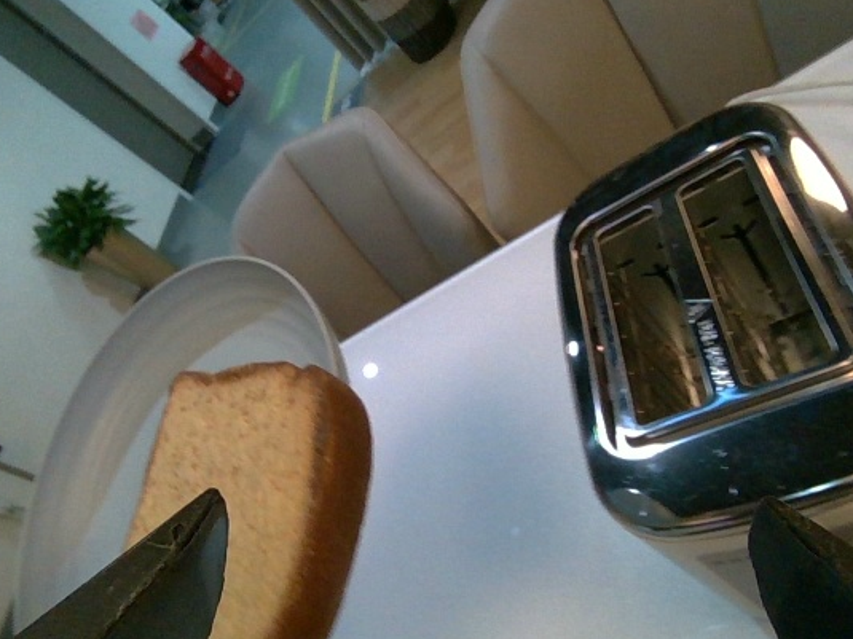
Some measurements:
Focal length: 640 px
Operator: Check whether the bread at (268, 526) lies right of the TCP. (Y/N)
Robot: N
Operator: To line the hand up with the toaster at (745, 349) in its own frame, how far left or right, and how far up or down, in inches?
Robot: right by 5.5 inches / down by 2.8 inches
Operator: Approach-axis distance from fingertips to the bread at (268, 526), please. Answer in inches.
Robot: 2.2 inches
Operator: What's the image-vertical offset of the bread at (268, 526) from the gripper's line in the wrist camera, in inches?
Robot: down by 2.2 inches
